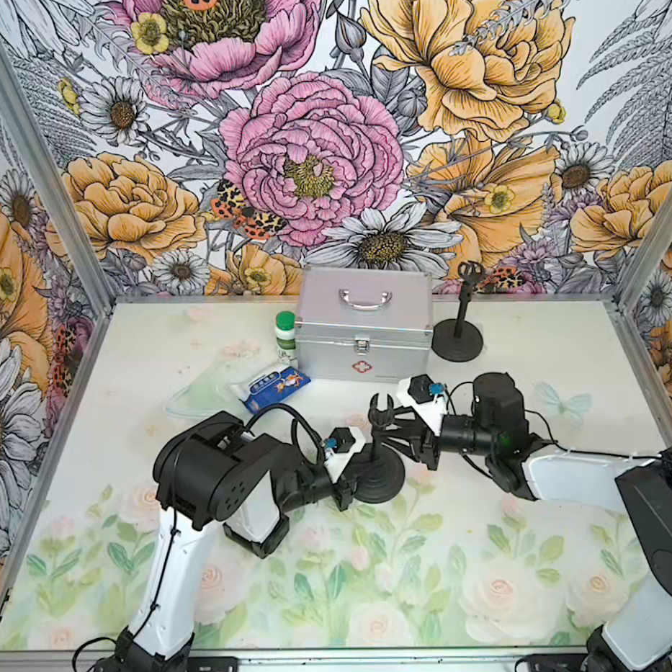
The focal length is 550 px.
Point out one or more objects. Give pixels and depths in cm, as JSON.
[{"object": "black round stand base", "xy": [444, 339], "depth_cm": 115.7}, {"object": "green capped white bottle", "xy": [284, 328], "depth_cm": 105.6}, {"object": "clear plastic bag", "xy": [217, 391], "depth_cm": 107.6}, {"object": "blue snack packet", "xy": [269, 391], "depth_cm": 105.1}]
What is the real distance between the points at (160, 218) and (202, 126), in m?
0.234
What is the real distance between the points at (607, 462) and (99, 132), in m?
0.955
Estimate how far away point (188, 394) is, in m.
1.076
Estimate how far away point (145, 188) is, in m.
1.056
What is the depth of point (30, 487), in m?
0.992
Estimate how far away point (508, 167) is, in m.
1.020
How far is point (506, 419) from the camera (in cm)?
72.6
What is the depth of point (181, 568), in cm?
60.5
